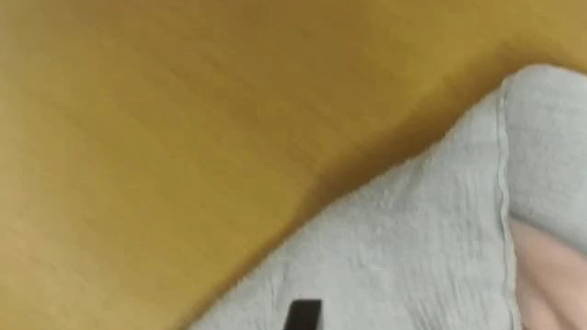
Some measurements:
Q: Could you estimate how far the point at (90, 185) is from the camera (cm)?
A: 43.8 cm.
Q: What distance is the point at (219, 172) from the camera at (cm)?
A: 41.5 cm.
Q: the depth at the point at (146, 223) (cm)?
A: 43.5 cm.
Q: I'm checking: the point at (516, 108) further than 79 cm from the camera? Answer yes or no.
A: No.
